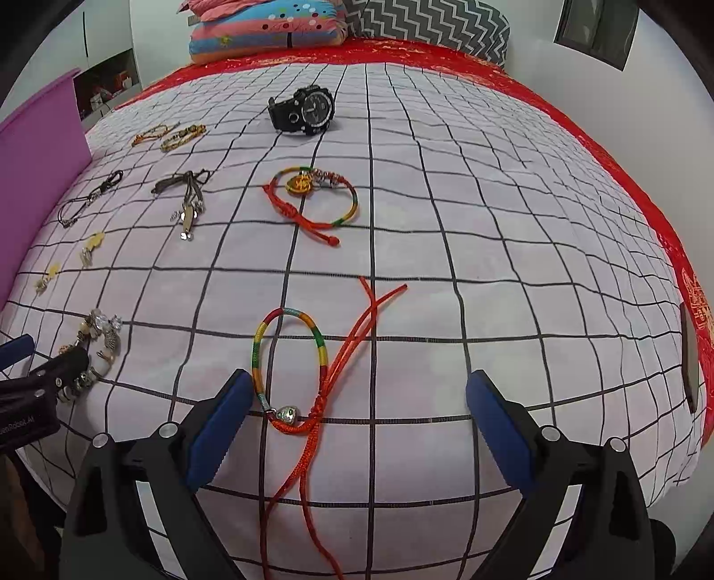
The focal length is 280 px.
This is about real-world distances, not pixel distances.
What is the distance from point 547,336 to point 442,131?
9.97 inches

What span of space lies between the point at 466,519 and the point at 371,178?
0.22 m

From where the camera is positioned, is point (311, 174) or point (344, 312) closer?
point (344, 312)

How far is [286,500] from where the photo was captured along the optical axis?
0.09m

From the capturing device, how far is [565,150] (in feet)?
1.05

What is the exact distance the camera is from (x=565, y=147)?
326 mm

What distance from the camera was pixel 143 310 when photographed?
126 millimetres

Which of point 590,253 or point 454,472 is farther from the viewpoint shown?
point 590,253

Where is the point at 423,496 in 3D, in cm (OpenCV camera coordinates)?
(2.8, 8.3, 9.5)

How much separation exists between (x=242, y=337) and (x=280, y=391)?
1.33 inches

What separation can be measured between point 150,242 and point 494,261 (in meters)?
0.24

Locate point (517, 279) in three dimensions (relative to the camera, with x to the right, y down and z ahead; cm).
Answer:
(10.1, -1.6, 15.3)

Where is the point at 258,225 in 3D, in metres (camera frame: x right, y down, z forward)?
(-0.065, -0.051, 0.163)

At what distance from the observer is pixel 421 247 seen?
164mm

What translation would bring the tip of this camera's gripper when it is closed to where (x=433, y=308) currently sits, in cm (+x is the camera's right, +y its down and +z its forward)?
(3.9, -3.4, 1.2)

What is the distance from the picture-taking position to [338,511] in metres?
0.09

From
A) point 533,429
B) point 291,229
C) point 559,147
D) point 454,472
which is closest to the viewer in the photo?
point 533,429

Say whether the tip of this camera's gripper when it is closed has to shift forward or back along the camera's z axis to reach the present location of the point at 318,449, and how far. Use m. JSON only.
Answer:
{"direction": "back", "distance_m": 0.026}

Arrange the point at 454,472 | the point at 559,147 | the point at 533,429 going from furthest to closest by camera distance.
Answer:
the point at 559,147 → the point at 454,472 → the point at 533,429

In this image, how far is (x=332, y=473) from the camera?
9.9cm

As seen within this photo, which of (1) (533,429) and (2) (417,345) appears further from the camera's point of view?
(2) (417,345)

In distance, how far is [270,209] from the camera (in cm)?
17.1

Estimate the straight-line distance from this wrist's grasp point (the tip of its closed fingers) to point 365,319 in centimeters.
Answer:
3.0

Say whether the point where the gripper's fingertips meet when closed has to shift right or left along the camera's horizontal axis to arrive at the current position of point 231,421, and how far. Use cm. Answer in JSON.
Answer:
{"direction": "left", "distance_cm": 4.9}

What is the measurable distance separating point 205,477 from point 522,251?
0.21 m

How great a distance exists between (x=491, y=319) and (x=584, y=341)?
7.4 centimetres

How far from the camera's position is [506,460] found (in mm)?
70
